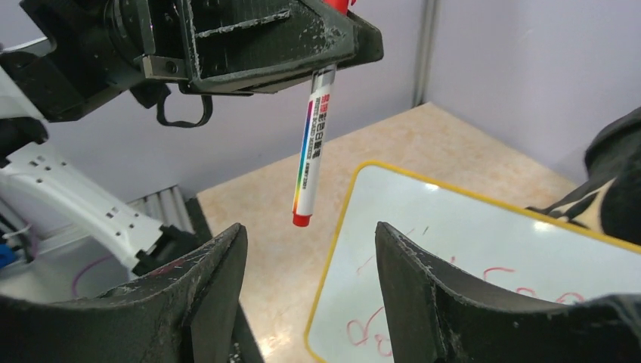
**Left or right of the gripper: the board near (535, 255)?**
Right.

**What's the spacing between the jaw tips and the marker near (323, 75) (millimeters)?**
Approx. 68 mm.

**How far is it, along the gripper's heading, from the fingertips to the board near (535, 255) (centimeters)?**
Approx. 6.7 cm.

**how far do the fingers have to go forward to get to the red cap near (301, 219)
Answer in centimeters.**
Approx. 1.2 cm.

